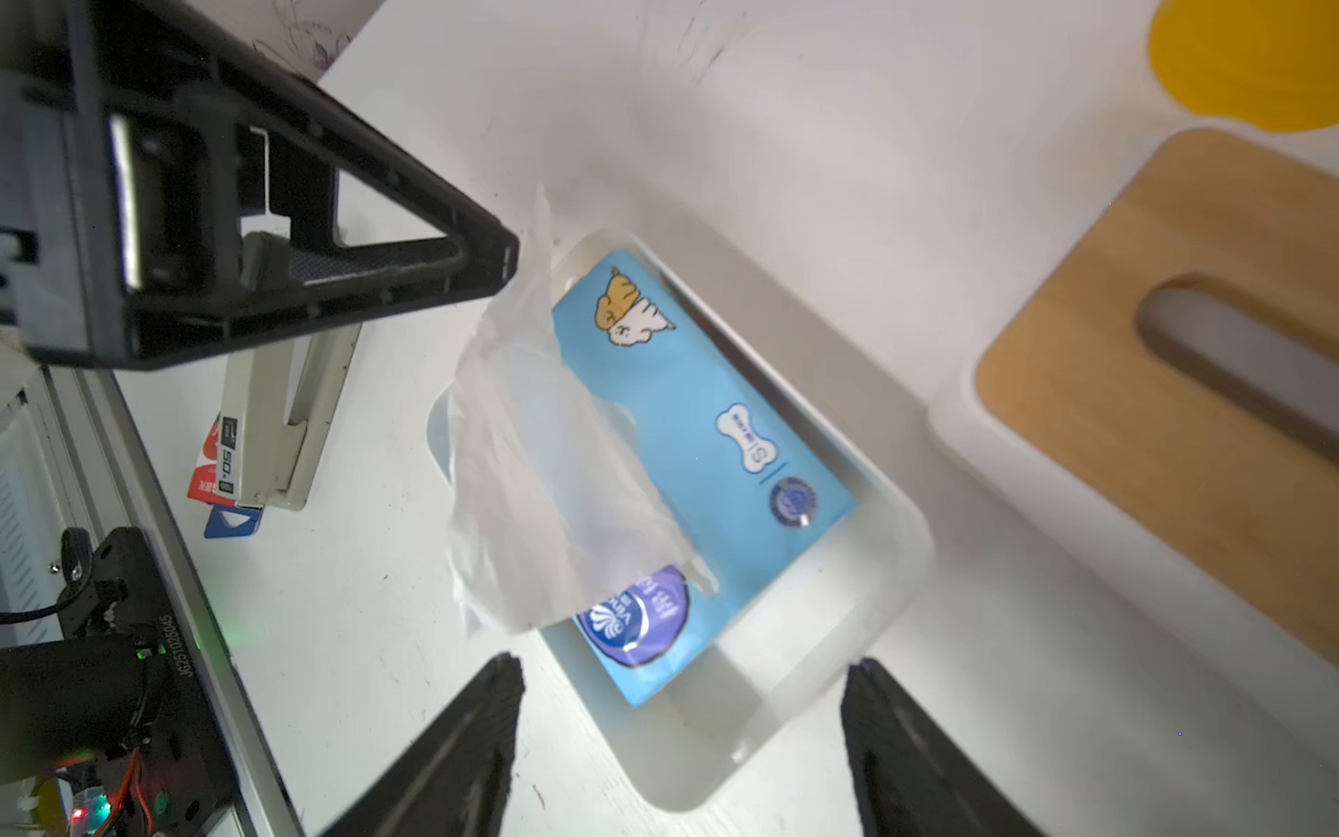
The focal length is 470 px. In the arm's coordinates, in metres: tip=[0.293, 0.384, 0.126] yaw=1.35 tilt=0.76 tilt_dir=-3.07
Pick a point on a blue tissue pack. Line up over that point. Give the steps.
Blue tissue pack: pixel (755, 498)
Spot straight below the gripper: (723, 636)
Error right in the image ≈ 0.012 m
Error up in the image ≈ 0.040 m
Image right, in the arm's axes = (cos(yaw), sin(yaw)) = (cos(1.35), sin(1.35)) = (0.219, 0.976)
Image up, in the arm's axes = (-sin(yaw), cos(yaw)) = (-0.976, 0.219)
Move = error right × image right + error up × image up = 0.012 × (0.219, 0.976) + 0.040 × (-0.976, 0.219) = (-0.036, 0.020) m
Goal = tip + move = (0.293, 0.384) + (-0.036, 0.020) = (0.257, 0.404) m
Distance to move = √((-0.036)² + 0.020²) = 0.041 m
Lined up already (within 0.02 m)? 0.041 ≥ 0.02, so no
